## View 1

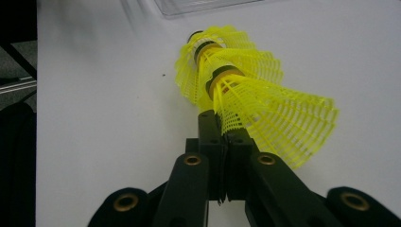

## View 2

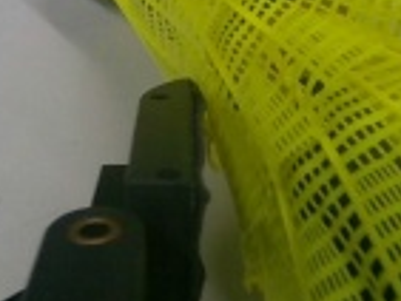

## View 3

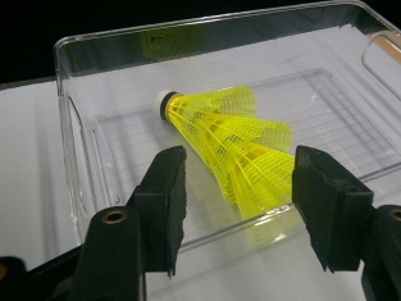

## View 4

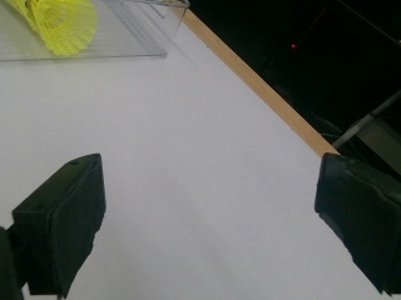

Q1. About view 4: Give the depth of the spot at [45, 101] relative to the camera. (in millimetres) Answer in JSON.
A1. {"value_mm": 245}

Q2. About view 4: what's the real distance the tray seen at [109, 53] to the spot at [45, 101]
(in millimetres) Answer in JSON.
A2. {"value_mm": 111}

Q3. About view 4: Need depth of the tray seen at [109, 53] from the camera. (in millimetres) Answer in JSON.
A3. {"value_mm": 322}

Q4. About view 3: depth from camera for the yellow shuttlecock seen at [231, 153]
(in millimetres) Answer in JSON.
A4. {"value_mm": 177}

